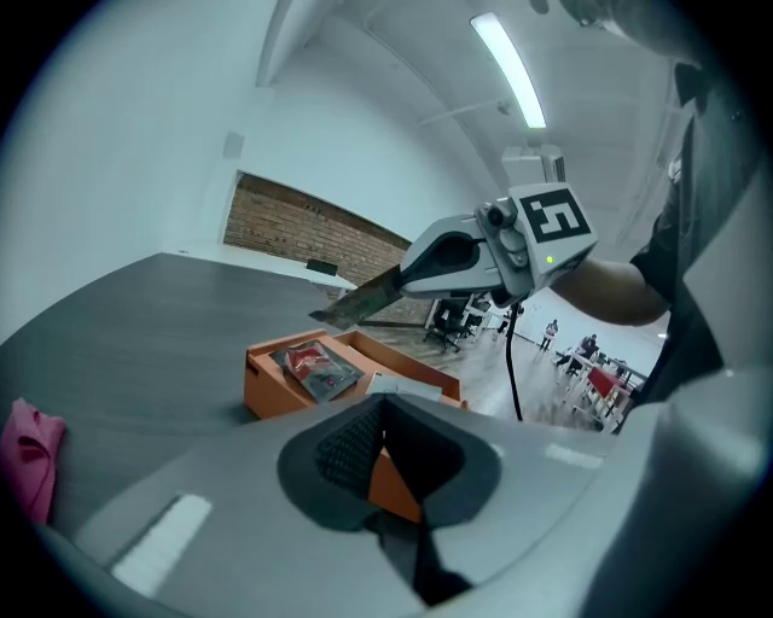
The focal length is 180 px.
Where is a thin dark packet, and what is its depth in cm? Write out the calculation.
Pixel: (356, 305)
Edges: (353, 290), (368, 316)
Size in pixels = sqrt((368 - 353)**2 + (316 - 290)**2) = 30 px
Real size ~ 3.2 cm
Distance = focal length * real size / size in pixels = 180 * 3.2 / 30 = 19.2 cm
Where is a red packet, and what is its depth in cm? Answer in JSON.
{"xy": [308, 366], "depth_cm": 18.1}
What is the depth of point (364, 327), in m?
2.560
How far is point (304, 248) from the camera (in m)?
1.769
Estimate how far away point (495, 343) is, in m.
4.048
